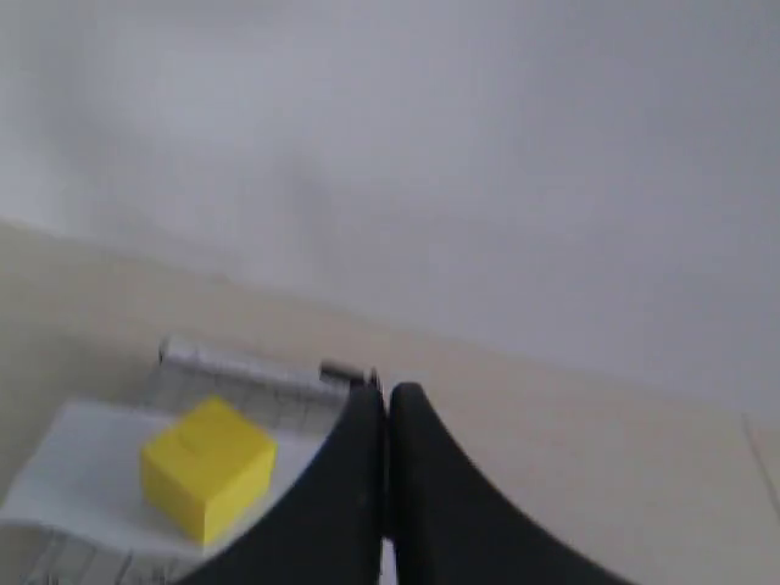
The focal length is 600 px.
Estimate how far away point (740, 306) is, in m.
0.552
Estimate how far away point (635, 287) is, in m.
0.560
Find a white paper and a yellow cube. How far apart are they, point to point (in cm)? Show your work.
White paper: at (77, 488), depth ≈ 41.5 cm
Yellow cube: at (207, 466), depth ≈ 38.3 cm
Offset across the image ≈ 10.1 cm
Depth offset = 41.5 − 38.3 = 3.2 cm
Total distance = √(offset across the image² + depth offset²) = √(10.1² + 3.2²) = 10.6 cm
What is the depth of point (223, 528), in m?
0.397
